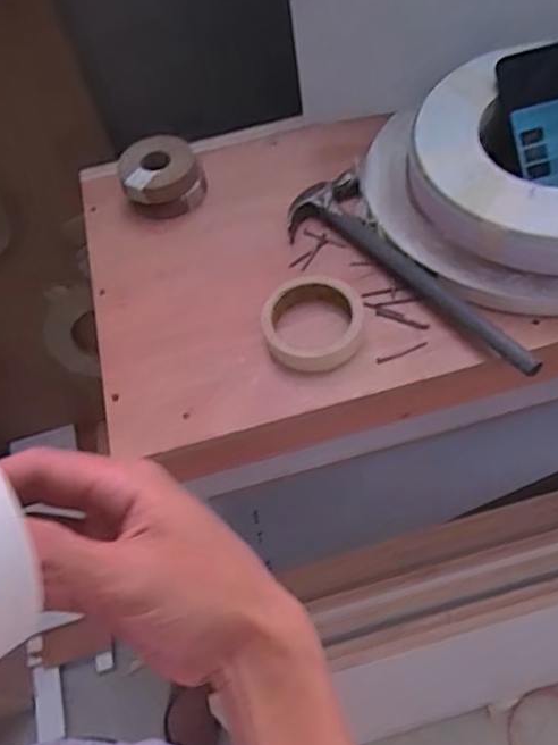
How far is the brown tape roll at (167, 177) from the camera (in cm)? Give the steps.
Opposite edges: (118, 176), (205, 176)
Physical size ≈ 9.6 cm
Size in the image = 205 - 118 = 87 px
Focal length ≈ 670 px
Distance = focal length · physical size / size in the image = 670 · 9.6 / 87 = 73.9 cm
